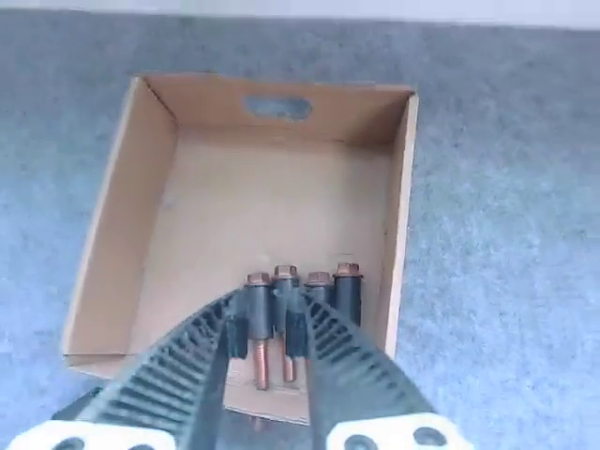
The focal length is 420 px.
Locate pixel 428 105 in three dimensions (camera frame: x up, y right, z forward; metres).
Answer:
(0.093, 0.095, 0.331)

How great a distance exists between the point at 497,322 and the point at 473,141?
13.3cm

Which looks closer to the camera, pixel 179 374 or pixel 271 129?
pixel 179 374

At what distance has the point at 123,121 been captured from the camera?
280 mm

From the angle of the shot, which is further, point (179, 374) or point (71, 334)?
point (71, 334)

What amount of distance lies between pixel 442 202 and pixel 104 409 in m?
0.27

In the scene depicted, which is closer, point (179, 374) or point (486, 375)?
point (179, 374)

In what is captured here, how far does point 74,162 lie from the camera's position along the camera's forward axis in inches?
14.43

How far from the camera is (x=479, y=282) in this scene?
293 millimetres

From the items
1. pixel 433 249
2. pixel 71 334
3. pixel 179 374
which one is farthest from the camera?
pixel 433 249

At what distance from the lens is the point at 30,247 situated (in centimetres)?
35.1

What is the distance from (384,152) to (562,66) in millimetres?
151

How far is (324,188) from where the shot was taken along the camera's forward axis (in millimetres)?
321

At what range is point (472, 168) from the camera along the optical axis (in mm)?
314

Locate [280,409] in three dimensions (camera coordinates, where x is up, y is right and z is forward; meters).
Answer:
(-0.106, -0.015, 0.243)

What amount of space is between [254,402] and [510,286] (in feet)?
0.61

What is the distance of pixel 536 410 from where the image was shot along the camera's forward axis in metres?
0.27

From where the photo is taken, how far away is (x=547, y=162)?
307 millimetres

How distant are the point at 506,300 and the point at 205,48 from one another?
1.045ft

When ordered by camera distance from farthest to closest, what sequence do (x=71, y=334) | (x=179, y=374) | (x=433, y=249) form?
1. (x=433, y=249)
2. (x=71, y=334)
3. (x=179, y=374)

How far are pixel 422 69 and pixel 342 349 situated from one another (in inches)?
11.68

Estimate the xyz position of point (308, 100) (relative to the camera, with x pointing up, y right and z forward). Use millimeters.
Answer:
(82, 2, 280)

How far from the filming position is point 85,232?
1.139 feet
